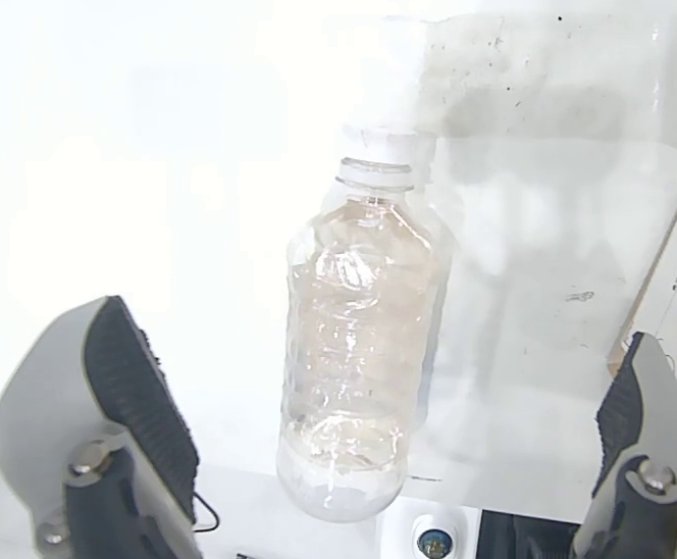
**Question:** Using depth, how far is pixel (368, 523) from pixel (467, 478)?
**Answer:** 38.8 inches.

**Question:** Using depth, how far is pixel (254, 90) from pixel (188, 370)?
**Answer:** 6.4 inches.

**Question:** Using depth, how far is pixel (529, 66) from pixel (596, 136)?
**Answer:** 1.6 inches.

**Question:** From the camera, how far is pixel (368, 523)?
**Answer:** 44.9 inches.

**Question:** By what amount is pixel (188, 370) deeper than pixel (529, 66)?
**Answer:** 3.8 inches.

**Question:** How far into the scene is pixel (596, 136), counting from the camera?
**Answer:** 7.8 inches.

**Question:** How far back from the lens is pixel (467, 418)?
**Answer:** 10.3 inches.

